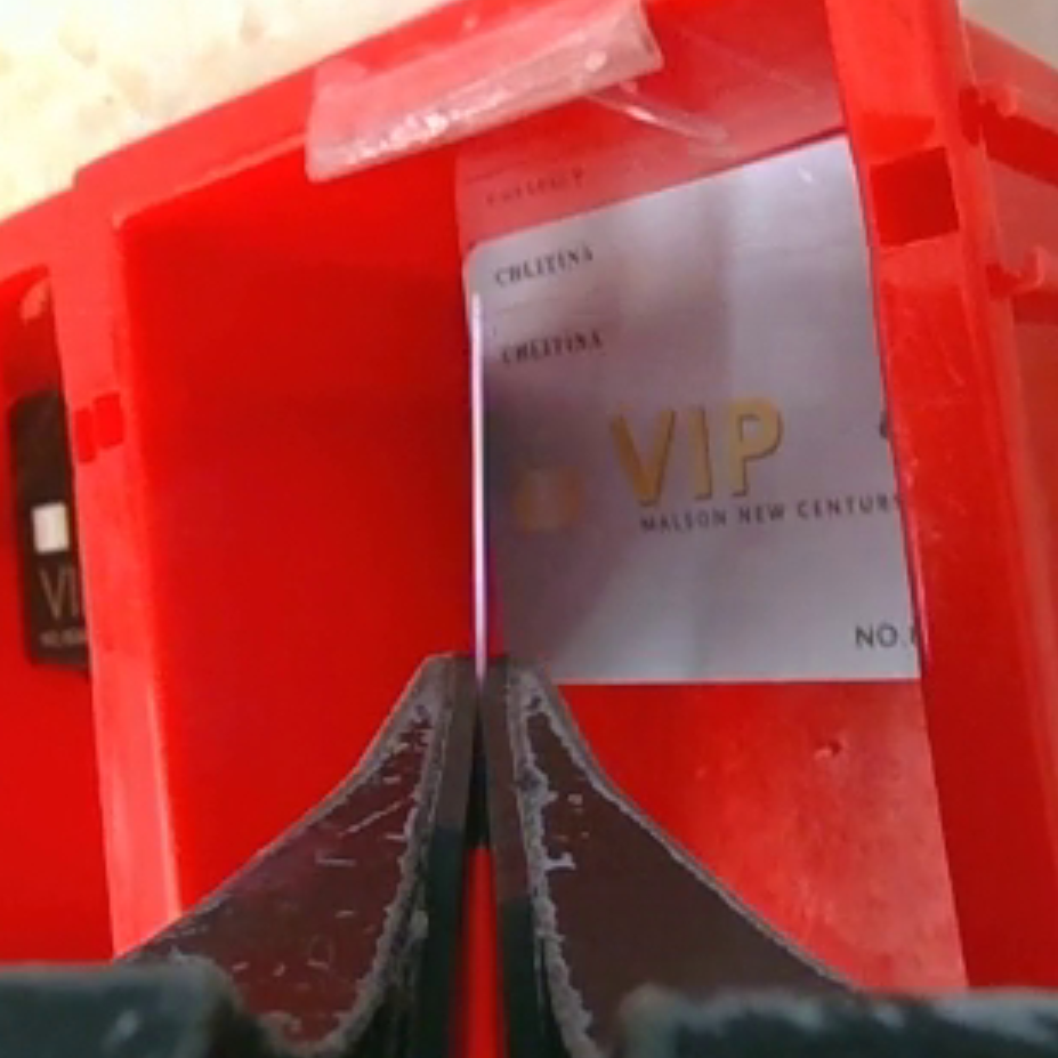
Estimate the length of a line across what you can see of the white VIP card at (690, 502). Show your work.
True size ≈ 6.6 cm
Edges: (650, 194), (714, 680)
Apparent size = sqrt((714 - 650)^2 + (680 - 194)^2) = 490 px
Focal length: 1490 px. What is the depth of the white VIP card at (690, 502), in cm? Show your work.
Distance from the camera = focal length * true size / apparent size = 1490 * 6.6 / 490 = 20.1 cm
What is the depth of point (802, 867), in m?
0.21
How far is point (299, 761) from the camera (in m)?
0.20
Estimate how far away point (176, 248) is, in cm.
19.6
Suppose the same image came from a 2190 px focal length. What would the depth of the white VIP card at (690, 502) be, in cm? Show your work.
Distance from the camera = focal length * true size / apparent size = 2190 * 6.6 / 490 = 29.5 cm
